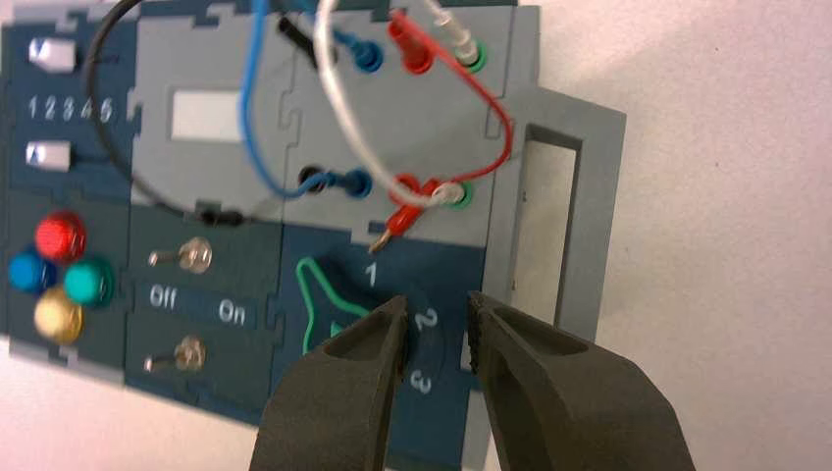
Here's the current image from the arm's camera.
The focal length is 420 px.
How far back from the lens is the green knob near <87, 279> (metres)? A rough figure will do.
The green knob near <87, 279> sits about 0.23 m away.
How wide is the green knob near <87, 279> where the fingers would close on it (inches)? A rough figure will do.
Probably around 1 in.
